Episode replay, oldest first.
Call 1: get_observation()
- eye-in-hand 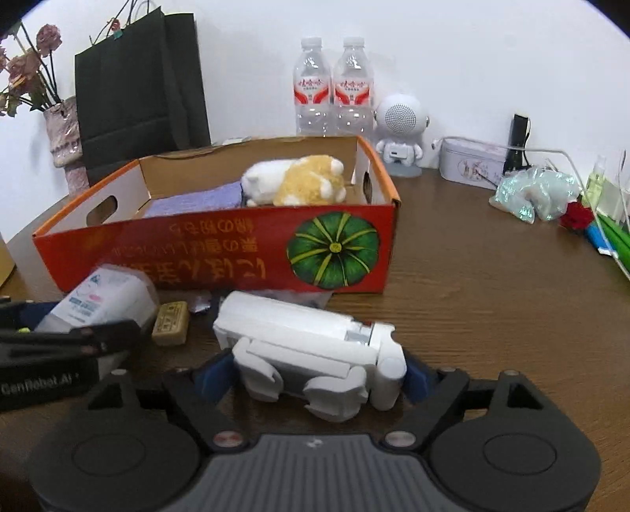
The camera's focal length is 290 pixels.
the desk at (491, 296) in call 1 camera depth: 20.3 cm
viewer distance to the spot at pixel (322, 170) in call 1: 27.1 cm
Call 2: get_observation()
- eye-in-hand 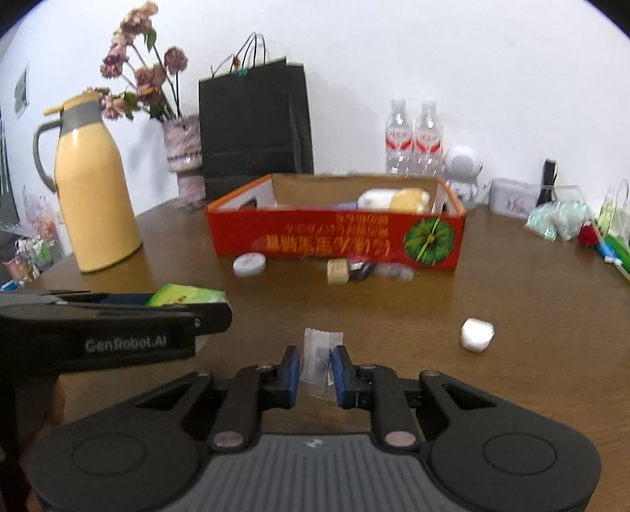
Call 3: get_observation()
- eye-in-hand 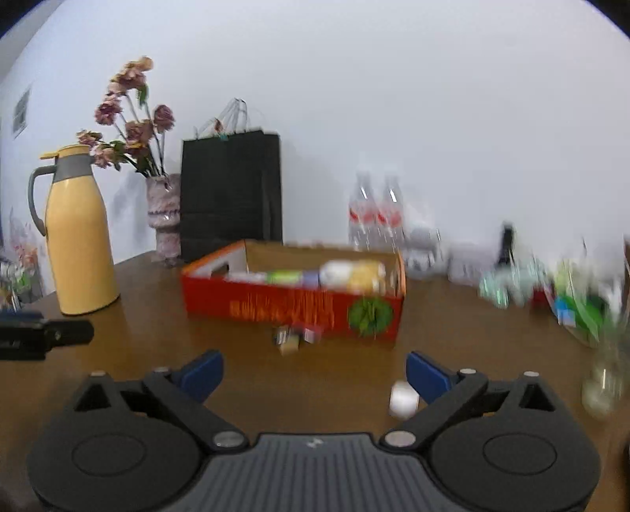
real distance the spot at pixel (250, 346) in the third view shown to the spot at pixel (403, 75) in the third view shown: 68.1 cm
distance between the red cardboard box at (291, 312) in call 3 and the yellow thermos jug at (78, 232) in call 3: 40.2 cm
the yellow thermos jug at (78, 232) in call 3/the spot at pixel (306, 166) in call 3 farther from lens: The spot at pixel (306, 166) in call 3
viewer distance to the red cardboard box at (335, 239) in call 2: 34.3 cm
